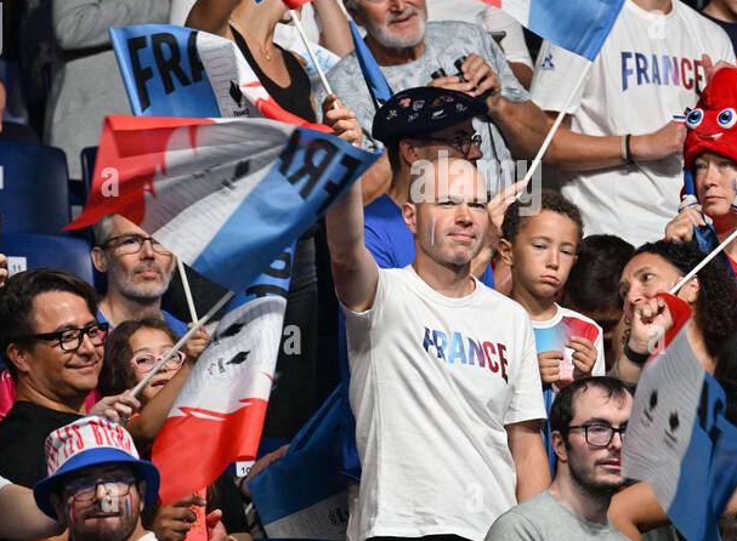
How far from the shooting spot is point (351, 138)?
14353mm

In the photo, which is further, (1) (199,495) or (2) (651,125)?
(2) (651,125)

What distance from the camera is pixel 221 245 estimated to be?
13.7 m

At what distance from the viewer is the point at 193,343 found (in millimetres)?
14950

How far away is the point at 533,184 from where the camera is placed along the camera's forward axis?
1621cm

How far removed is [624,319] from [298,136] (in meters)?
2.23

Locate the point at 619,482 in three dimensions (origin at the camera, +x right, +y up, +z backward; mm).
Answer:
(592, -499, -13369)

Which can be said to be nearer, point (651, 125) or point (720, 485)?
point (720, 485)

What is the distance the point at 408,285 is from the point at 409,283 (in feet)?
0.08

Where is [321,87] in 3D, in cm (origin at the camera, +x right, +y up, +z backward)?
(-13, 52, -1617)

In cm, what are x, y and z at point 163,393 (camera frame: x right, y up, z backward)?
(-53, -32, -1464)

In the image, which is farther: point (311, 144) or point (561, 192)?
point (561, 192)

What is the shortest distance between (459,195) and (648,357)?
128 cm

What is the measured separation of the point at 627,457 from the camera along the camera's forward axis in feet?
43.1

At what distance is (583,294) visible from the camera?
632 inches

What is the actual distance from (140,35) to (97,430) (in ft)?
6.59

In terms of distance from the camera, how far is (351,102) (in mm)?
15876

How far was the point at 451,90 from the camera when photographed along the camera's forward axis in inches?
586

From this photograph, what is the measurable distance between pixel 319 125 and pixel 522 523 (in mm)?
2495

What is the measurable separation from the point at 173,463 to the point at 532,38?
17.3 ft

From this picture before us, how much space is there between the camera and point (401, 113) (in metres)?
14.8
